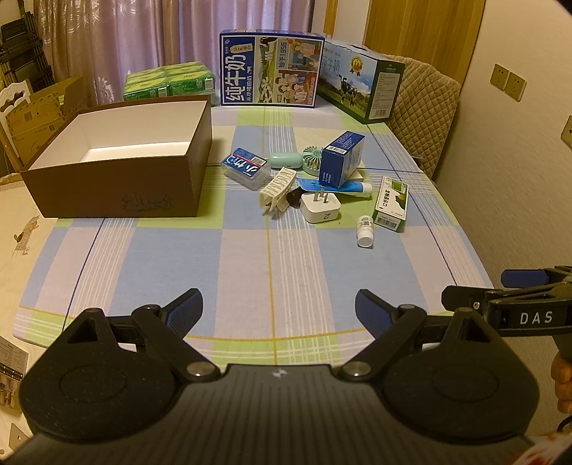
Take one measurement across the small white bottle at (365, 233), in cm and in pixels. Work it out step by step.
True size ~ 5.3 cm
Opposite edges: (365, 215), (365, 248)
Apparent size = 248 - 215 = 33 px
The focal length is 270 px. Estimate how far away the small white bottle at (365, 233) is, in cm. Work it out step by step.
Depth = focal length * true size / apparent size = 270 * 5.3 / 33 = 43.4 cm
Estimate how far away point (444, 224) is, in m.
0.461
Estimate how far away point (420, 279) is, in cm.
37.1
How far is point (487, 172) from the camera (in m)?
0.790
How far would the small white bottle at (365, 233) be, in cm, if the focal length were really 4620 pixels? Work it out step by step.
Depth = focal length * true size / apparent size = 4620 * 5.3 / 33 = 742.0 cm
